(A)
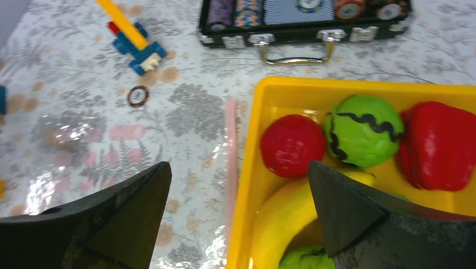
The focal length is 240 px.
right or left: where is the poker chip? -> Left.
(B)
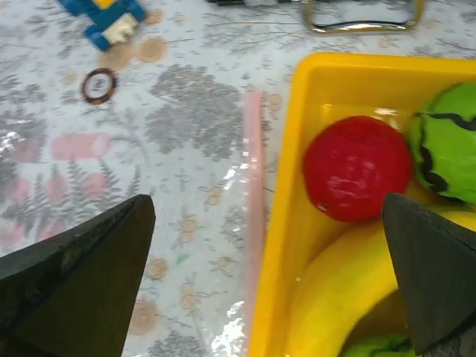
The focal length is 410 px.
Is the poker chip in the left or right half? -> Left.
